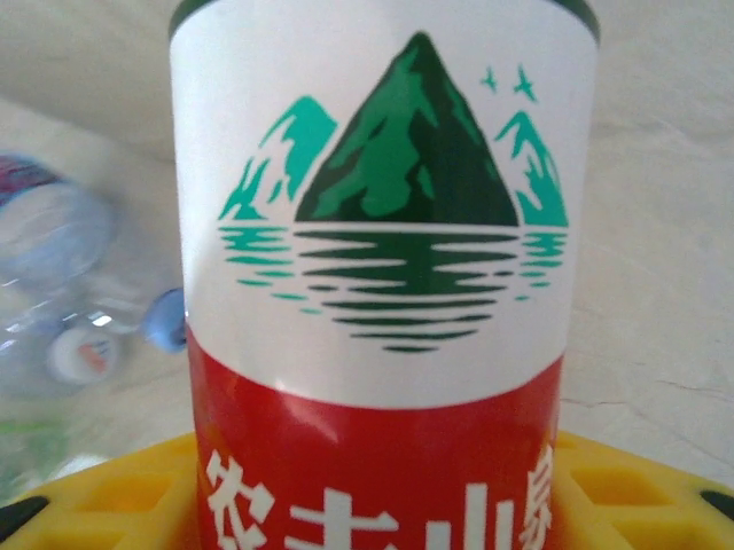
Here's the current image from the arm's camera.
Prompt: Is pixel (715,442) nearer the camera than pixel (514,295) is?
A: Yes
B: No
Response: B

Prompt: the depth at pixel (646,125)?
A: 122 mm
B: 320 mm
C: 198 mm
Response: C

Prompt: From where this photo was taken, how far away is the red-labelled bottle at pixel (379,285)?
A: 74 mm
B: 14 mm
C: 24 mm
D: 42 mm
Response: D

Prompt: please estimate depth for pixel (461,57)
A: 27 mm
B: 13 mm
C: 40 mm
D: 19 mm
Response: C

